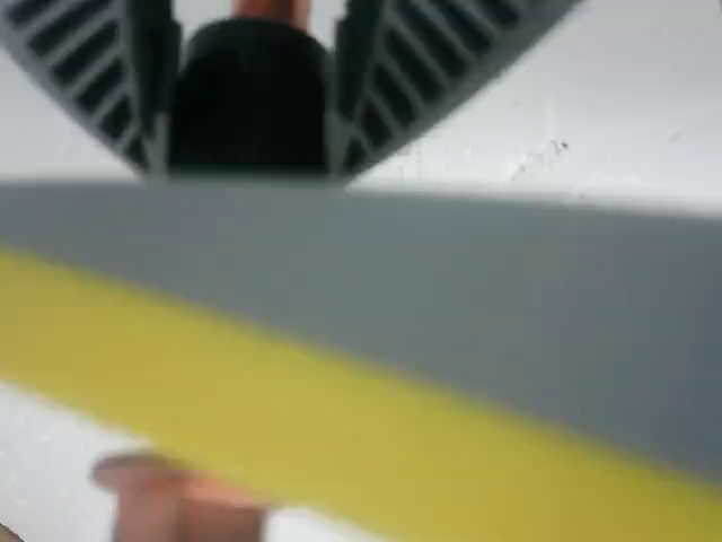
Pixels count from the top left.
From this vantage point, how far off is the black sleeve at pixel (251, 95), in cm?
It's 8.6 cm away.
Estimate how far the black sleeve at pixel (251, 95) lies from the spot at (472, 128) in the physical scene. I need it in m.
0.337 m or so.
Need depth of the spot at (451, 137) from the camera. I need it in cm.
Around 40.2 cm.
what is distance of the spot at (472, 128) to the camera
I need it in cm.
Around 39.7 cm.
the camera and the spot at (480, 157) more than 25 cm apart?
Yes.
